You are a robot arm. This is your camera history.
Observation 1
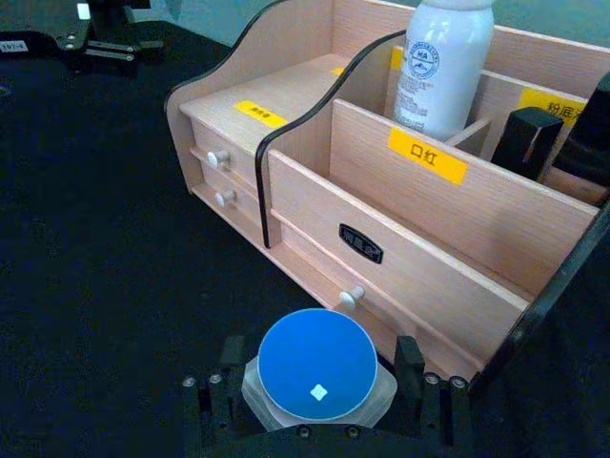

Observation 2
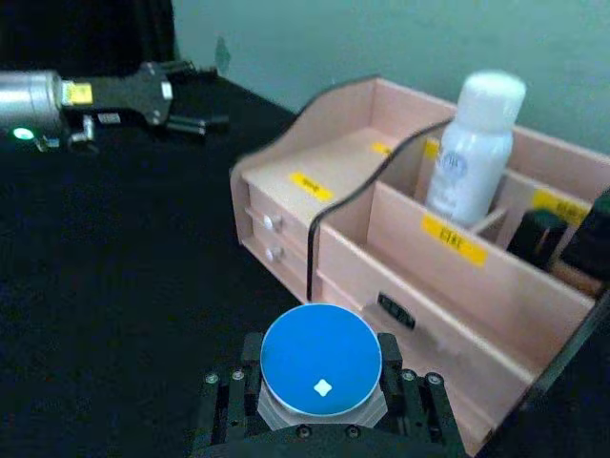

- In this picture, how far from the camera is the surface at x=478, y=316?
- ~26.3 cm
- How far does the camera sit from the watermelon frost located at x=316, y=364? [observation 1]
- ~16.6 cm
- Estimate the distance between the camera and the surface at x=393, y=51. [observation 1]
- ~26.3 cm
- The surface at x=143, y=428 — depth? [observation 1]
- ~20.0 cm
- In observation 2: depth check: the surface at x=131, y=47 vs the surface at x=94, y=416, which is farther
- the surface at x=131, y=47
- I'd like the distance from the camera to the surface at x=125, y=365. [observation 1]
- ~22.5 cm
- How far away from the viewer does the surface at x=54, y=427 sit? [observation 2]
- ~25.1 cm
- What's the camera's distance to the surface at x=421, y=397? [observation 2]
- ~13.5 cm
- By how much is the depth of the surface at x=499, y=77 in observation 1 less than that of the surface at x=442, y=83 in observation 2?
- 21.7 cm
